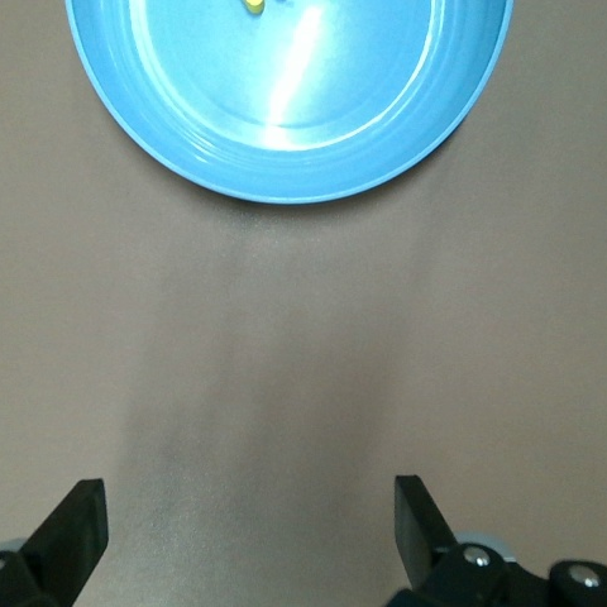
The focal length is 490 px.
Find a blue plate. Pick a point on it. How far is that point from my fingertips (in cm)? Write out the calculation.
Where the fingertips would meet: at (251, 483), depth ~ 16.4 cm
Blue plate: at (282, 151), depth ~ 23.8 cm
Forward = object depth - fingertip depth = 23.8 - 16.4 = 7.4 cm
Right of the fingertips ~ 1.0 cm
Down from the fingertips ~ -13.5 cm
Straight-line distance = sqrt(forward**2 + right**2 + down**2) = sqrt(7.4**2 + 1.0**2 + (-13.5)**2) = 15.4 cm
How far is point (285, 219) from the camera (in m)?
0.247
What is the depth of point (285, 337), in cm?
25.3
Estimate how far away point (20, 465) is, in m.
0.260
